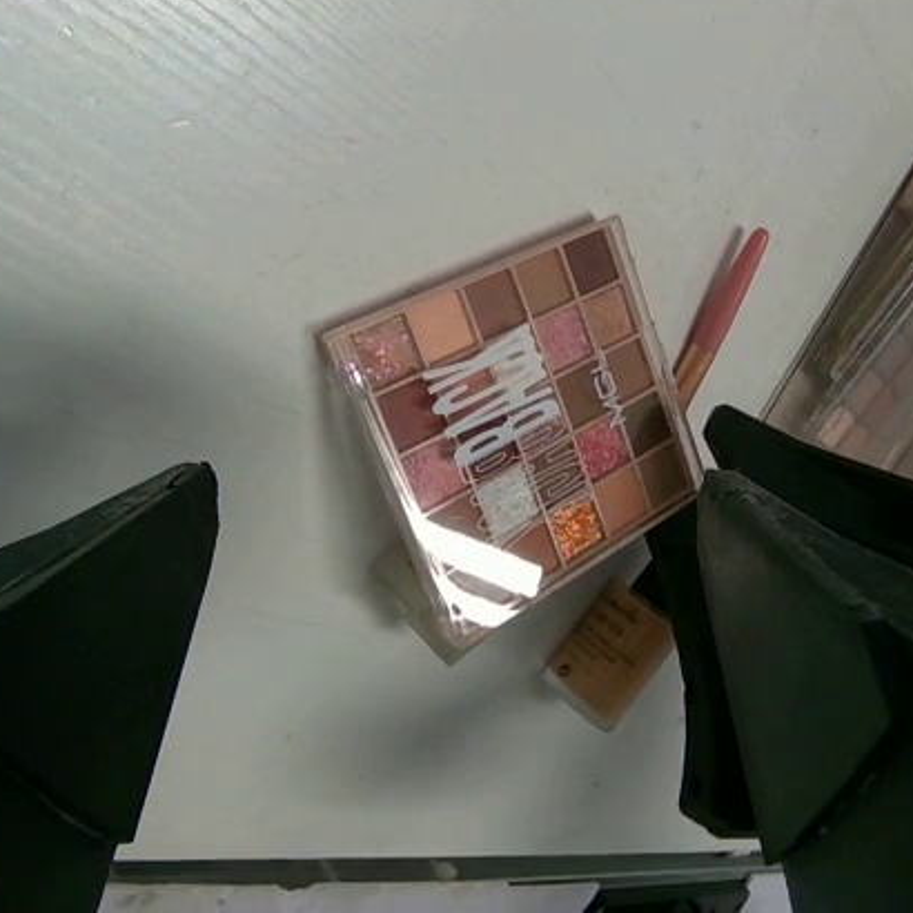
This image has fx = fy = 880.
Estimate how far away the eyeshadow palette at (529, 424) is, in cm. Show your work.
Actual size ≈ 10.2 cm
Endpoints: (468, 274), (587, 567)
Apparent size = √((587 − 468)² + (567 − 274)²) = 316 px
Depth = focal length × actual size ÷ apparent size = 880 × 10.2 ÷ 316 = 28.4 cm
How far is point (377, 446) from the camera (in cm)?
24.9
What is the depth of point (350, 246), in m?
0.242
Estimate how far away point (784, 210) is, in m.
0.353
